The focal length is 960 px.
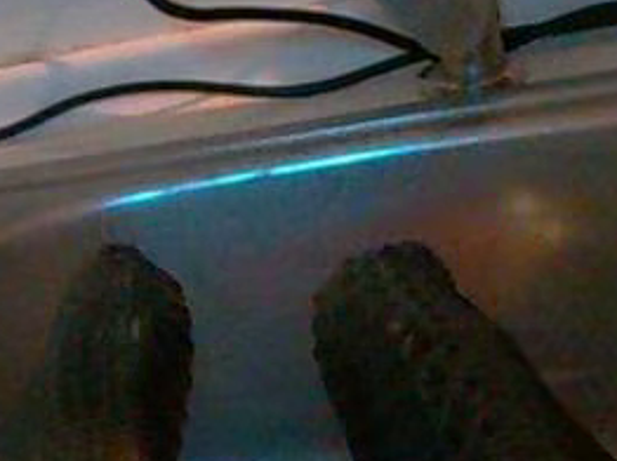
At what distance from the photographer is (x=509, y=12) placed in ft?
1.455

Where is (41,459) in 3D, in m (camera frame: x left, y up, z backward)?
(0.019, -0.016, -0.066)

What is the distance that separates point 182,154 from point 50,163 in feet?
0.221

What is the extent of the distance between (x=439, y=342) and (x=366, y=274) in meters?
0.017

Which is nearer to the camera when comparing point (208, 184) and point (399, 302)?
point (399, 302)

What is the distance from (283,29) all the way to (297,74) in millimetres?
22

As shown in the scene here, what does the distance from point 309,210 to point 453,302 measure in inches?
11.79

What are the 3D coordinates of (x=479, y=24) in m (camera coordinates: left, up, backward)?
(-0.064, 0.079, -0.371)

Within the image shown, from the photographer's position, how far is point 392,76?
44.0 cm

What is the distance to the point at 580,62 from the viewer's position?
0.415m

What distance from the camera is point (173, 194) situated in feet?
1.278

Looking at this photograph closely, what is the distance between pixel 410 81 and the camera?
1.412ft

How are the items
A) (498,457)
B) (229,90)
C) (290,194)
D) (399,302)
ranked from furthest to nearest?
1. (229,90)
2. (290,194)
3. (399,302)
4. (498,457)

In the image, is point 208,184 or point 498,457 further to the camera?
point 208,184

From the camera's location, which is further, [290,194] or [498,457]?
[290,194]

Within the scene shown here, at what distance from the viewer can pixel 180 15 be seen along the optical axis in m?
0.395

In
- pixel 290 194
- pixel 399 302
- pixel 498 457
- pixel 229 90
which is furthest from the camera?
pixel 229 90

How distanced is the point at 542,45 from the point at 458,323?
1.226ft

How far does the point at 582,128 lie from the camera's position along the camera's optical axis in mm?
371

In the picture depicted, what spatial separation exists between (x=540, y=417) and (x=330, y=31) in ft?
1.261

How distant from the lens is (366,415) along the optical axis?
0.085 metres

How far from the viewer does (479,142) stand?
376mm

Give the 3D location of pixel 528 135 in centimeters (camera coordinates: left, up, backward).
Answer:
(-8.3, 3.7, -37.3)
